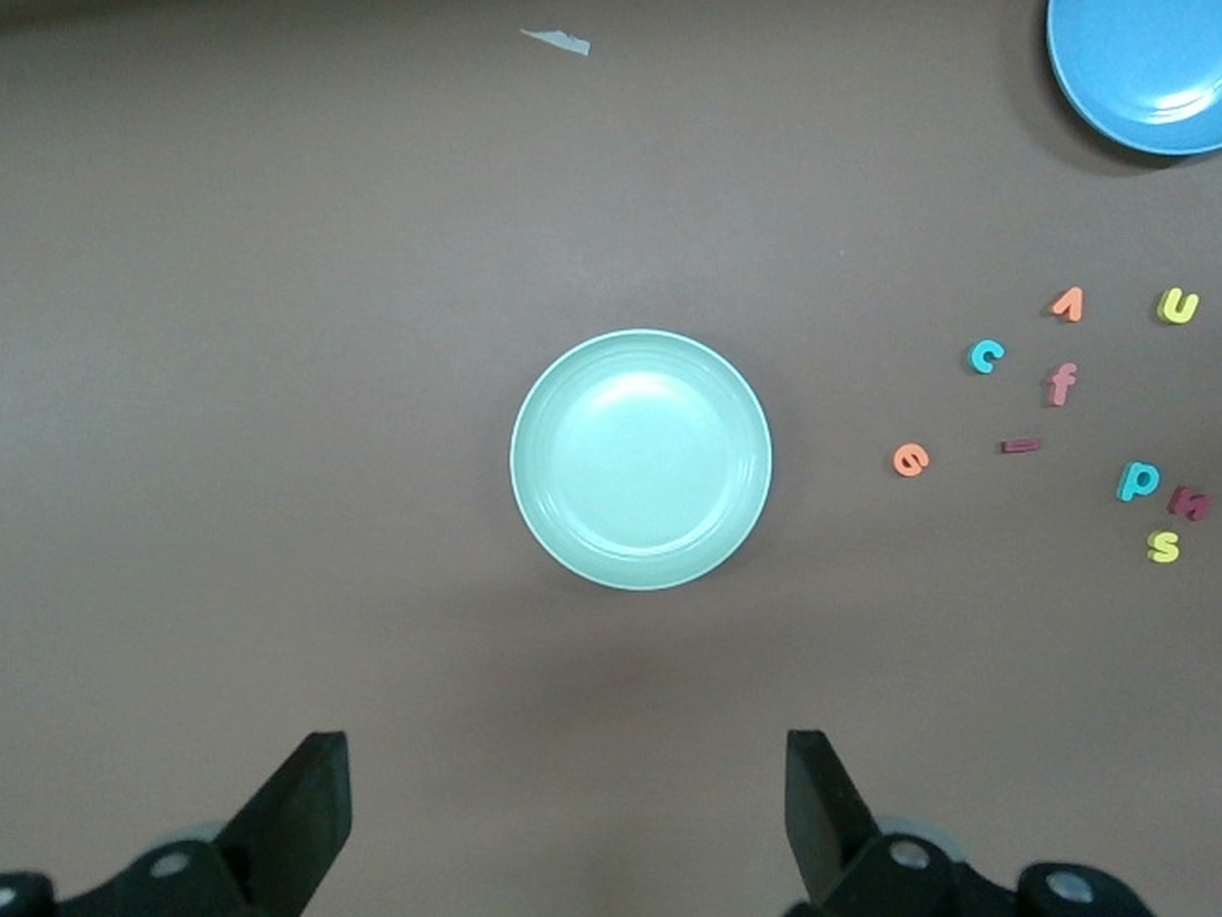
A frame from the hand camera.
Can you tell how far the blue plate seen at [1146, 67] is from the camera in inches? Use a full sentence.
=> From the lens, the blue plate seen at [1146, 67] is about 21.6 in away.
Can you tell how far the green plate seen at [642, 459] is from the camera in inches? Use a full sentence.
=> From the lens, the green plate seen at [642, 459] is about 22.7 in away.
width of the green plate seen at [642, 459] in inches? Use a full sentence.
=> The breadth of the green plate seen at [642, 459] is about 7.8 in.
